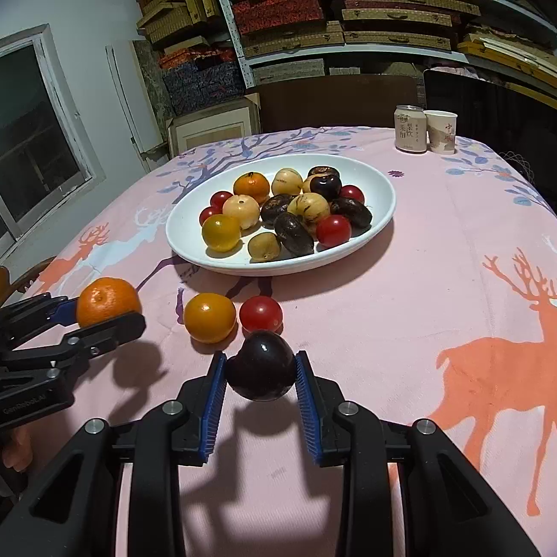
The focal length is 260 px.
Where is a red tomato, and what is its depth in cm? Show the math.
Position in the image: (260, 312)
Edge pixels: (238, 313), (282, 313)
Apparent span = 282 - 238 = 44 px
True span: about 3.0 cm
Depth = focal length * true span / apparent span = 260 * 3.0 / 44 = 17.7 cm
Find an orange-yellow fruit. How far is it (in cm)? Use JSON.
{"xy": [106, 298], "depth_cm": 14.3}
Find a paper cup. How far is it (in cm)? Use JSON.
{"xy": [441, 124], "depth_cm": 32.8}
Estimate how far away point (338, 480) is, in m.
0.111
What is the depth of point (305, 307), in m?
0.202
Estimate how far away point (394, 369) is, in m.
0.147
